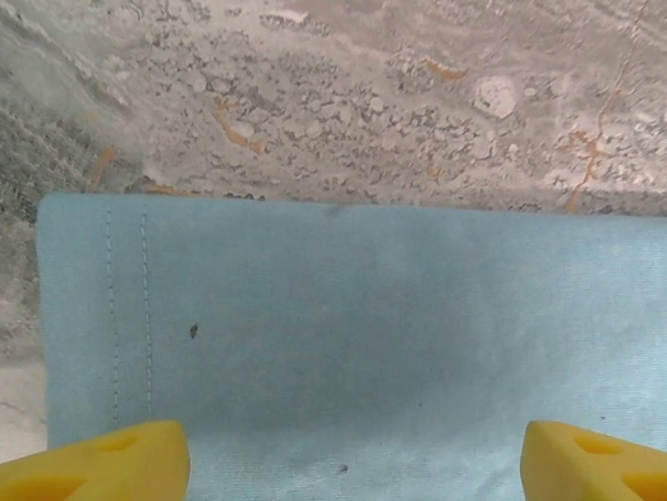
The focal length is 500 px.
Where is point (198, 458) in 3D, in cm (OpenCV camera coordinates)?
(-3.1, 4.8, 11.6)

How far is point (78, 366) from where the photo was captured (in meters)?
0.112

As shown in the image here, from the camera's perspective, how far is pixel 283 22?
119 mm

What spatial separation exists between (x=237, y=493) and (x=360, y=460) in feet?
0.100

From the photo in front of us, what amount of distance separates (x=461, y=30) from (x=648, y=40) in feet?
0.155

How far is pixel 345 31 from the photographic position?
0.119 m

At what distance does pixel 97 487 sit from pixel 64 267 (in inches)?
2.42

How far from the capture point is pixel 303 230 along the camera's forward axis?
0.383ft

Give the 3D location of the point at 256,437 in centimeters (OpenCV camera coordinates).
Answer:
(-1.8, 4.4, 11.7)

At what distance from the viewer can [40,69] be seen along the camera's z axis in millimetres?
117

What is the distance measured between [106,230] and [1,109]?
0.038 meters

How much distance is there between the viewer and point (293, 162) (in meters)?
0.119

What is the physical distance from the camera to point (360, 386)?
0.119 m

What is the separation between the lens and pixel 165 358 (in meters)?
0.113

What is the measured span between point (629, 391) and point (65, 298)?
0.447 feet

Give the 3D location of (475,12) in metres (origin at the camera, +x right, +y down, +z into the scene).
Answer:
(0.034, -0.057, 0.120)

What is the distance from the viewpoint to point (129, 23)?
0.117 metres

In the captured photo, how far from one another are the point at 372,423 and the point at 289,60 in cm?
8.8
